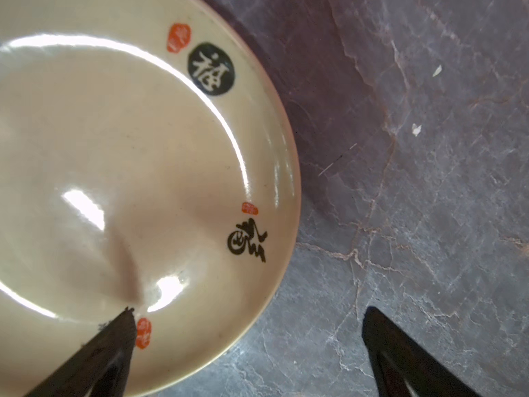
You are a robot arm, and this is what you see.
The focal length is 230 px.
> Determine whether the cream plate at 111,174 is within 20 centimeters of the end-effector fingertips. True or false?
True
